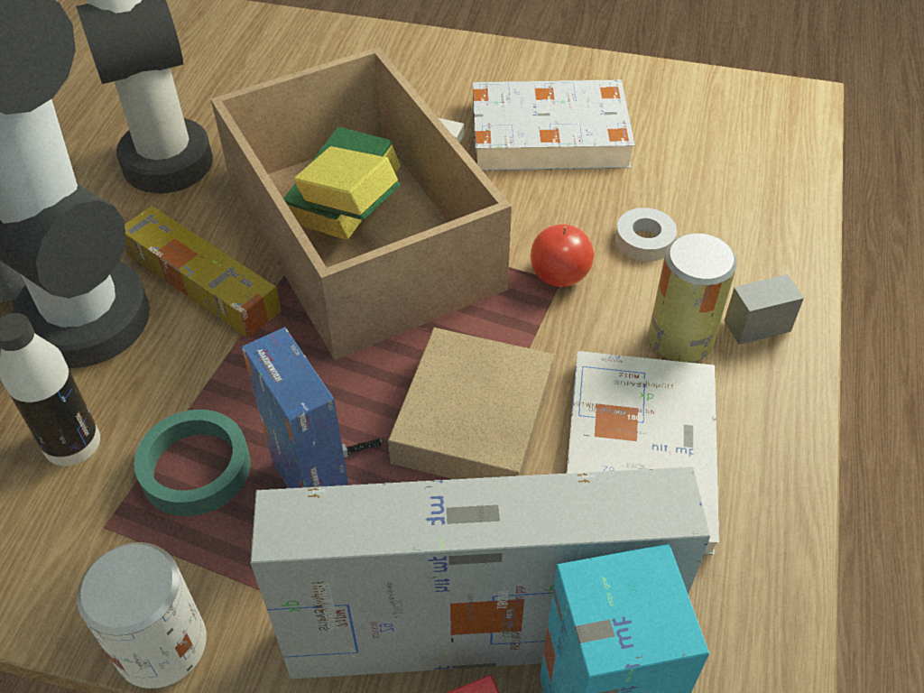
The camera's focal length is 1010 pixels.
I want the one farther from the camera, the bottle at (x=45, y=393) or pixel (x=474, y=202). pixel (x=474, y=202)
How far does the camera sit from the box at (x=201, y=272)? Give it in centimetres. ~104.0cm
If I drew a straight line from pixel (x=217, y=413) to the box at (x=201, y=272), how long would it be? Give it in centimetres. ~17.3cm
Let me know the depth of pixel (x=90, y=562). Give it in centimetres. ~87.6cm
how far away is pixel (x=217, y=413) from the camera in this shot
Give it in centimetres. ~94.5cm
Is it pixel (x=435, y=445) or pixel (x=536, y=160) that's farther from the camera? pixel (x=536, y=160)
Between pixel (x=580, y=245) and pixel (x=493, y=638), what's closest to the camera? pixel (x=493, y=638)
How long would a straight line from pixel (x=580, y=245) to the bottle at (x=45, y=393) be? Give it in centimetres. ~52.6cm
